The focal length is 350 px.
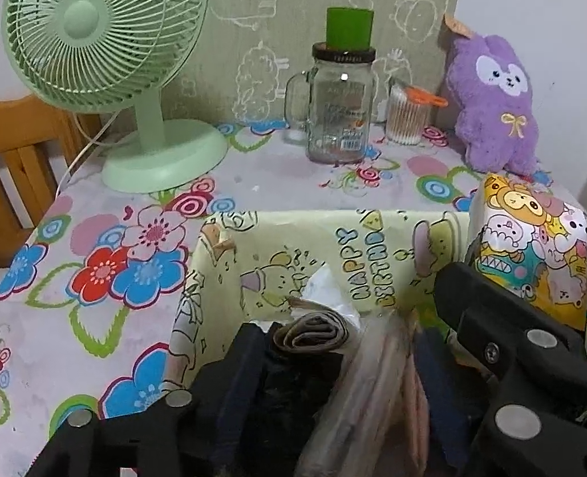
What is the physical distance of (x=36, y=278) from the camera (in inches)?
11.02

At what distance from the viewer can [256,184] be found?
387 millimetres

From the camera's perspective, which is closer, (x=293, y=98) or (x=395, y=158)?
(x=395, y=158)

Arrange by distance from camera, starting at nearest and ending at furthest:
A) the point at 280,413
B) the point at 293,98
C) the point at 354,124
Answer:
the point at 280,413 < the point at 354,124 < the point at 293,98

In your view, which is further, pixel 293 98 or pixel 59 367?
pixel 293 98

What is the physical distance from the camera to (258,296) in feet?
0.713

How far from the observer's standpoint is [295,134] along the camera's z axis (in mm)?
481

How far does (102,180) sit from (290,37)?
1.049 feet

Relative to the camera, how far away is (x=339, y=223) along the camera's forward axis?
7.22 inches

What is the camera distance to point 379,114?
0.492 metres

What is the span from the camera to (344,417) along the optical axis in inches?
5.05

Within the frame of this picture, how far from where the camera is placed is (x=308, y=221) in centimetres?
18.3

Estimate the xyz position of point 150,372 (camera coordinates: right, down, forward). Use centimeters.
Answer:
(-10.1, 9.2, 21.7)

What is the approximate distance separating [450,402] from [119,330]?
0.250 meters

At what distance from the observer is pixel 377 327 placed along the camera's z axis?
168 mm

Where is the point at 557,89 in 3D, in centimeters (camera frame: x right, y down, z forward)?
(47.2, -27.9, 46.6)

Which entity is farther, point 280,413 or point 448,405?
point 280,413

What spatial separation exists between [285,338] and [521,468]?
0.447 feet

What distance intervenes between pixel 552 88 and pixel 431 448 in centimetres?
63.7

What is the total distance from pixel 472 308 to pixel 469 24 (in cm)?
52.7

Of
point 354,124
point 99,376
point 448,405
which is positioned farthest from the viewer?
point 354,124

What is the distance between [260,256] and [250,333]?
8.8cm

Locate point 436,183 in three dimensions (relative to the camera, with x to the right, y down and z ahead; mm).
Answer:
(168, -66, 388)
